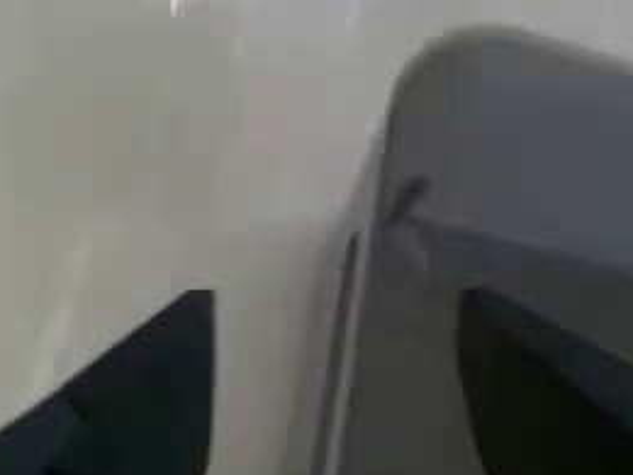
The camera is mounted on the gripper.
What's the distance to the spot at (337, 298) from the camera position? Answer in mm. around 202 mm
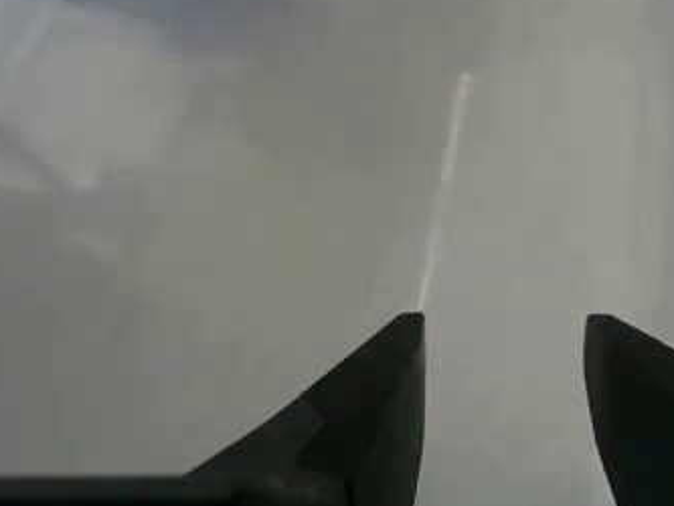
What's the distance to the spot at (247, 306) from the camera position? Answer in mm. around 263 mm
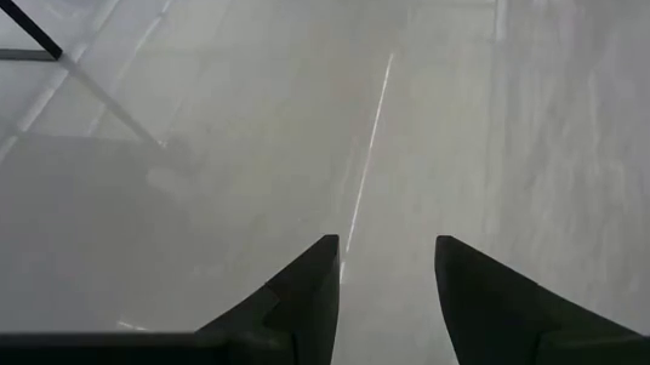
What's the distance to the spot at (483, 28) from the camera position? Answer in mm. around 286 mm
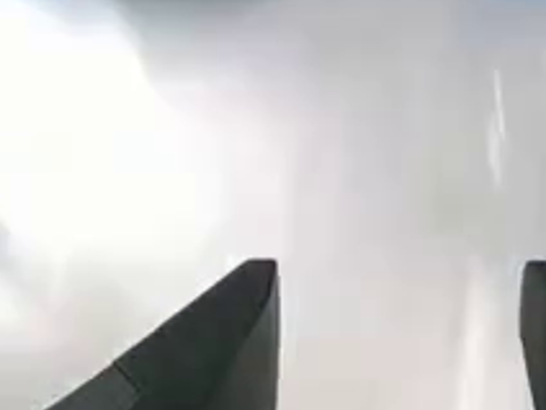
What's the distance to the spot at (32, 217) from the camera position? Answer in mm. around 420 mm
